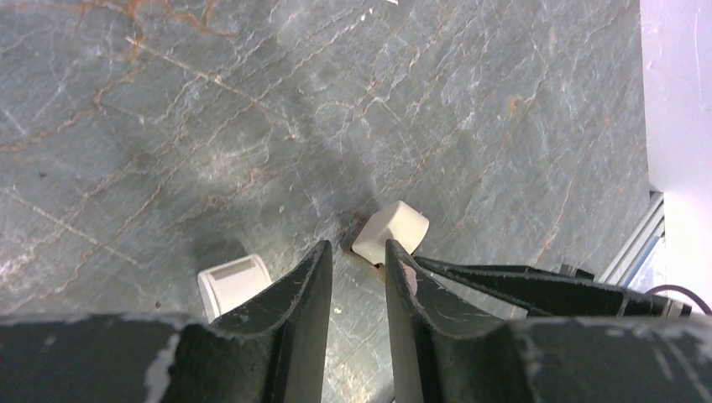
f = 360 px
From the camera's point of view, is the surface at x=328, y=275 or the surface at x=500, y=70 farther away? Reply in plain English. My answer is the surface at x=500, y=70.
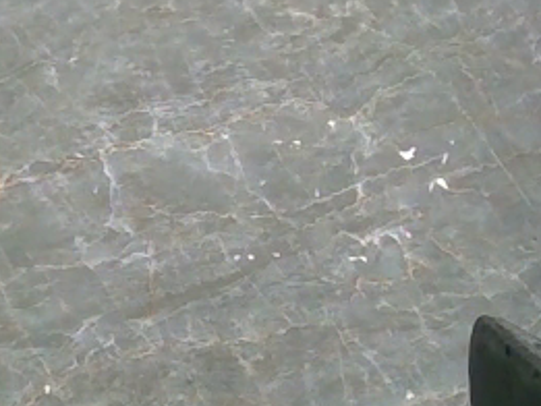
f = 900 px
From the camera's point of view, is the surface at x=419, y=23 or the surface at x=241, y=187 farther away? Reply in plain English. My answer is the surface at x=419, y=23.
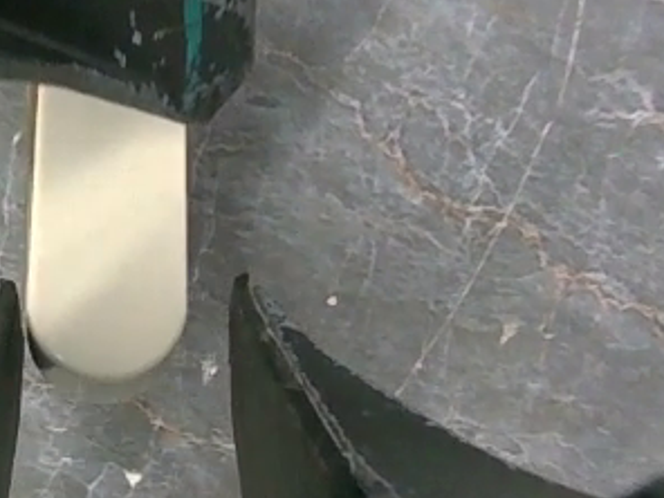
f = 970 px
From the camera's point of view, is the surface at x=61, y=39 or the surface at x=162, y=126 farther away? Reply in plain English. My answer is the surface at x=162, y=126.
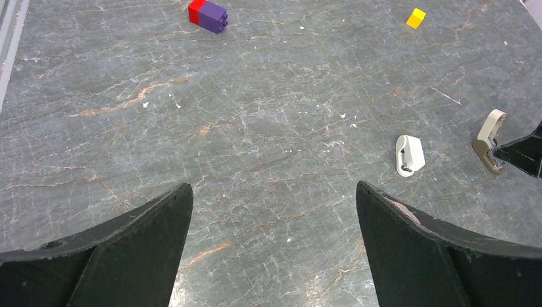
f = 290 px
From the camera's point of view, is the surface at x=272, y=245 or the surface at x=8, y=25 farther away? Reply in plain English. My answer is the surface at x=8, y=25.
